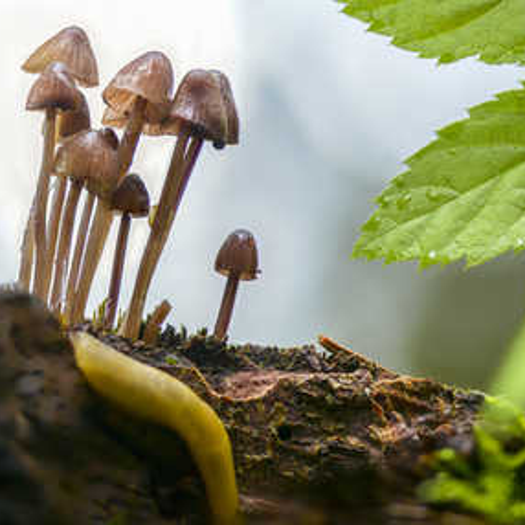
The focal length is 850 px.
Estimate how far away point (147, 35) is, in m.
0.18
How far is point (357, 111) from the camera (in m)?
0.19
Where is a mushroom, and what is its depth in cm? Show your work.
Pixel: (138, 109)
Edges: (72, 322), (153, 52)
Span in pixels = √((153 - 72)² + (322 - 52)²) = 282 px
Actual span ≈ 6.8 cm
Distance = focal length · actual span / span in pixels = 850 · 6.8 / 282 = 20.5 cm
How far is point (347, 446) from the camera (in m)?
0.15
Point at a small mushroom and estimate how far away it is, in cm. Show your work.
Pixel: (191, 133)
Edges: (125, 336), (215, 72)
Span in pixels = √((215 - 125)² + (336 - 72)²) = 279 px
Actual span ≈ 6.6 cm
Distance = focal length · actual span / span in pixels = 850 · 6.6 / 279 = 20.1 cm
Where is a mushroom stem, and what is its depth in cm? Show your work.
Pixel: (156, 239)
Edges: (129, 338), (186, 131)
Span in pixels = √((186 - 129)² + (338 - 131)²) = 215 px
Actual span ≈ 4.9 cm
Distance = focal length · actual span / span in pixels = 850 · 4.9 / 215 = 19.4 cm
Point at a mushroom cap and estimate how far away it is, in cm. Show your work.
Pixel: (204, 107)
Edges: (182, 79), (232, 142)
Span in pixels = √((232 - 182)² + (142 - 79)²) = 80 px
Actual span ≈ 1.9 cm
Distance = focal length · actual span / span in pixels = 850 · 1.9 / 80 = 20.2 cm
